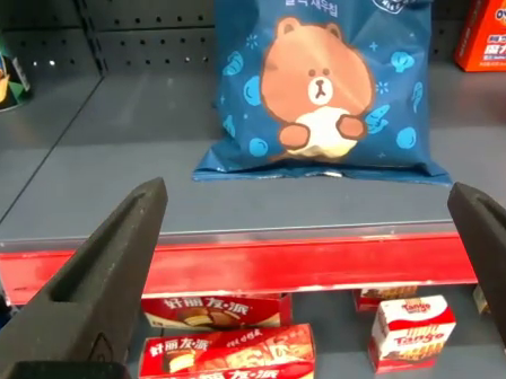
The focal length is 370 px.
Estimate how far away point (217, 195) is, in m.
0.289
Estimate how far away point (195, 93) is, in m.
0.425
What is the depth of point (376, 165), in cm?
29.1
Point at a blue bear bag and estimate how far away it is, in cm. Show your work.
Location: (322, 100)
Endpoints: (218, 91), (427, 91)
Apparent size = 427 - 218 = 209 px
Physical size ~ 15.5 cm
Distance from the camera = focal length * physical size / apparent size = 370 * 15.5 / 209 = 27.4 cm
